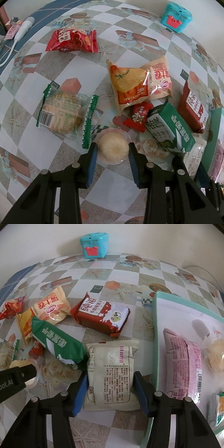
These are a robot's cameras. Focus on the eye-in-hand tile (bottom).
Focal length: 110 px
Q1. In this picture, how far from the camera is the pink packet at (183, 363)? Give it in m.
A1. 0.089 m

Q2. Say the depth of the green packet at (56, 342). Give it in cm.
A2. 9.9 cm

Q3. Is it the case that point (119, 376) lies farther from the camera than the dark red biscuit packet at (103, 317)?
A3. no

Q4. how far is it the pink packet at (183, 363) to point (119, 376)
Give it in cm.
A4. 7.1 cm

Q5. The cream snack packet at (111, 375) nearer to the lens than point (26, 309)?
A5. yes

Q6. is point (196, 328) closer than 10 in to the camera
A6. yes

